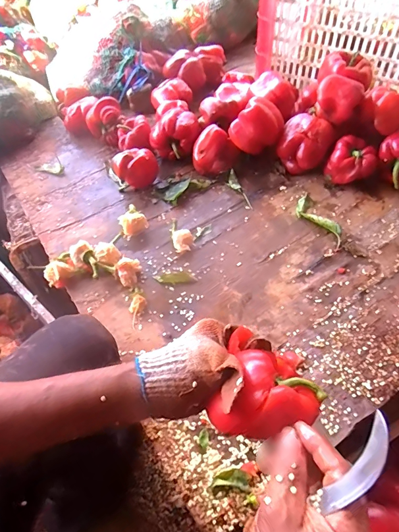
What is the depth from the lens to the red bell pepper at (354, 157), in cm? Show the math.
Edges: (326, 164), (378, 164)
True size across the line of sight ≈ 10.3 cm
Size in pixels = 378 - 326 = 52 px
Focal length ≈ 370 px
Depth = focal length · true size / size in pixels = 370 · 10.3 / 52 = 73.3 cm
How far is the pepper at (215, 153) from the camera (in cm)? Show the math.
Edges: (215, 124), (215, 175)
True size across the line of sight ≈ 10.7 cm
Size in pixels = 175 - 124 = 51 px
Depth = focal length · true size / size in pixels = 370 · 10.7 / 51 = 77.6 cm
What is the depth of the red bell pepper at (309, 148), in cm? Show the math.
Edges: (322, 118), (289, 173)
True size across the line of sight ≈ 13.1 cm
Size in pixels = √((322 - 289)² + (173 - 118)²) = 64 px
Depth = focal length · true size / size in pixels = 370 · 13.1 / 64 = 75.7 cm
